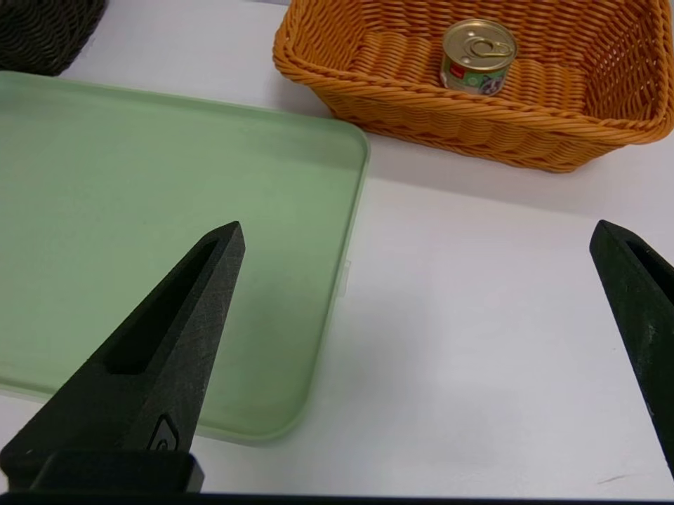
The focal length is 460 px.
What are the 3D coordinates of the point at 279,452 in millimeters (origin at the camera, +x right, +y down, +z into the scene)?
(-36, 126, 291)

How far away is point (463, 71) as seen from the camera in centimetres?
38.6

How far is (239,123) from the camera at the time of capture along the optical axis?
0.42m

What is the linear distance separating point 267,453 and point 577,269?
0.26 m

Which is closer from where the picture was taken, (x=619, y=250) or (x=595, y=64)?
(x=619, y=250)

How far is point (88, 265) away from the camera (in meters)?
0.36

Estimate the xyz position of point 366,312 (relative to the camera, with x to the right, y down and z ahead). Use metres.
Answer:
(0.022, 0.044, 0.332)

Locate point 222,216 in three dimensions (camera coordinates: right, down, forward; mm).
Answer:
(-91, -29, 377)

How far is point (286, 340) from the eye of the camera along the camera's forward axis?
0.32 meters

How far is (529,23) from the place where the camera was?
1.366 feet

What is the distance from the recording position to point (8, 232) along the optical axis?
14.99 inches

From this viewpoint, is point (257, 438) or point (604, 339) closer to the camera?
point (257, 438)

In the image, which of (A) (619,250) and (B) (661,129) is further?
(B) (661,129)

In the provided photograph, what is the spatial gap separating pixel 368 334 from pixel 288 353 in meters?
0.06

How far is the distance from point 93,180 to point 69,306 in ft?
0.37

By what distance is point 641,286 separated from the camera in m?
0.09

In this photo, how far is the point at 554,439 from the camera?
0.925ft

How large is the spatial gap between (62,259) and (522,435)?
0.36 m

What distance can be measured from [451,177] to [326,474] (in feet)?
0.82

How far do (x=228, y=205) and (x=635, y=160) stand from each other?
358 millimetres

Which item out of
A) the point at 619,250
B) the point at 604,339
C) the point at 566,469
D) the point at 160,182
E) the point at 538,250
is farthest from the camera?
the point at 160,182

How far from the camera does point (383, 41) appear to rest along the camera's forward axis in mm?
455

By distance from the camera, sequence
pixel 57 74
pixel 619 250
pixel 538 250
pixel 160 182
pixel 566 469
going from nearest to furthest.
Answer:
pixel 619 250 < pixel 566 469 < pixel 538 250 < pixel 160 182 < pixel 57 74
